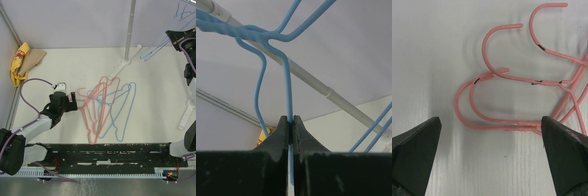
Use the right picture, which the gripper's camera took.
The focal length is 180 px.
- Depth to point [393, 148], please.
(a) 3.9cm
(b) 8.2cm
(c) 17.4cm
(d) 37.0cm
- b
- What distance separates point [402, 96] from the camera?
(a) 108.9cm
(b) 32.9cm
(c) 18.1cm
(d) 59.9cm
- c
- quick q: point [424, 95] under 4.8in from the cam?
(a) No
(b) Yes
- a
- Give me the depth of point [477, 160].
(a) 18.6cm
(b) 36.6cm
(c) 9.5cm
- a
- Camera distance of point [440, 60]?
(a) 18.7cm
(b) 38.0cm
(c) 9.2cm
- a
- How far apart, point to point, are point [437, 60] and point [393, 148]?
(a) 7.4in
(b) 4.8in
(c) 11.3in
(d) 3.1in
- b
